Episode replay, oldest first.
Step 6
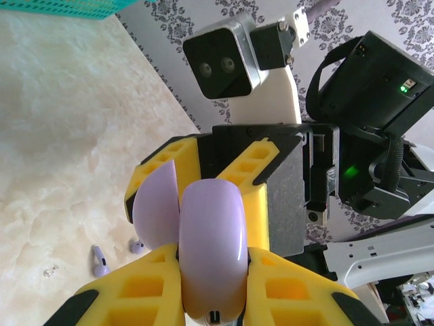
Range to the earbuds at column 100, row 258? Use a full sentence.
Measured from the camera, the earbuds at column 100, row 258 are 265 mm away.

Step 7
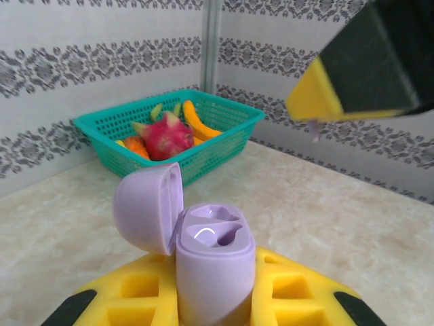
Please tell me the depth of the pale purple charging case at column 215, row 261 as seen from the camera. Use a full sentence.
The z-distance from the camera to the pale purple charging case at column 215, row 261 is 59 mm.

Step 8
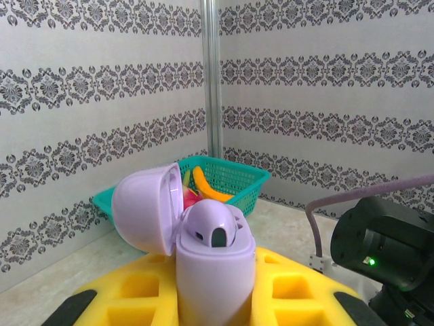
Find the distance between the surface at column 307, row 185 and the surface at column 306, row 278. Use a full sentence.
Taking depth into account, the surface at column 307, row 185 and the surface at column 306, row 278 are 714 mm apart.

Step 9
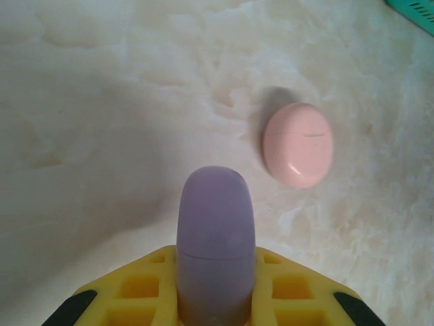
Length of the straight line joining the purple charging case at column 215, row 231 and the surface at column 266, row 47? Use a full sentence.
distance from the purple charging case at column 215, row 231 to the surface at column 266, row 47 is roughly 133 mm

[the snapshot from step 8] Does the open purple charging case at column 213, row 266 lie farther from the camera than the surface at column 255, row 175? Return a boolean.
false

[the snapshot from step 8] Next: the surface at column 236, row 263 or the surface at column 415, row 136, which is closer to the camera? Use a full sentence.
Of the surface at column 236, row 263 and the surface at column 415, row 136, the lower depth value goes to the surface at column 236, row 263.

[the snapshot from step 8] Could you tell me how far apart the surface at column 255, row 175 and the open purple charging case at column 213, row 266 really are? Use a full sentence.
The actual distance between the surface at column 255, row 175 and the open purple charging case at column 213, row 266 is close to 629 mm.

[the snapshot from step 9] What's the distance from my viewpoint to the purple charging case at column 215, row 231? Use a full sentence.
The range from the camera to the purple charging case at column 215, row 231 is 62 mm.

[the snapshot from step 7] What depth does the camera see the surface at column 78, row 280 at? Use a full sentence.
The distance from the camera to the surface at column 78, row 280 is 346 mm.

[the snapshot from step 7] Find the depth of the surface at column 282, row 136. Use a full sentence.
The distance from the camera to the surface at column 282, row 136 comes out to 763 mm.

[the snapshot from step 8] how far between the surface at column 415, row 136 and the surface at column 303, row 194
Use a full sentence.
The 3D distance between the surface at column 415, row 136 and the surface at column 303, row 194 comes to 302 mm.

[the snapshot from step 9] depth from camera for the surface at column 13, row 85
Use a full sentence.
The surface at column 13, row 85 is at a depth of 90 mm.

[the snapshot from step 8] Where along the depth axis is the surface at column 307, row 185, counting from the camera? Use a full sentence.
From where the picture was taken, the surface at column 307, row 185 is about 743 mm away.

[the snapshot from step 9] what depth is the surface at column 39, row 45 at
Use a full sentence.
From where the picture was taken, the surface at column 39, row 45 is about 94 mm away.

